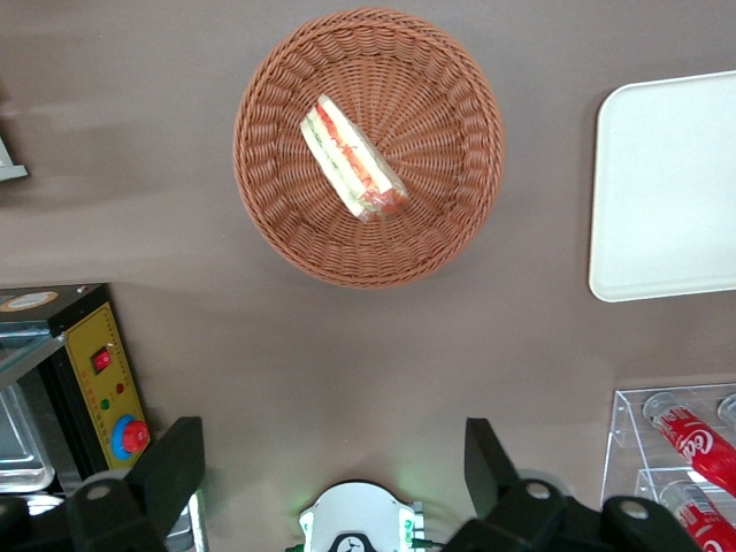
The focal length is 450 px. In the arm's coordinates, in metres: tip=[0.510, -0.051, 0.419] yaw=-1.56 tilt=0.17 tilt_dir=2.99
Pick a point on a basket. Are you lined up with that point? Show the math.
Basket: pixel (399, 77)
Spot straight below the gripper: (368, 214)
Error right in the picture ≈ 0.037 m
Error up in the picture ≈ 0.156 m
Picture right, in the arm's axes = (cos(yaw), sin(yaw)) = (cos(-1.56), sin(-1.56)) = (0.011, -1.000)
Picture up, in the arm's axes = (-sin(yaw), cos(yaw)) = (1.000, 0.011)
Move = error right × picture right + error up × picture up = 0.037 × (0.011, -1.000) + 0.156 × (1.000, 0.011) = (0.156, -0.035) m
Target = tip + move = (0.510, -0.051) + (0.156, -0.035) = (0.666, -0.086) m
Distance to move = √(0.156² + (-0.035)²) = 0.160 m
Lined up (within 0.02 m)? 0.160 ≥ 0.02, so no
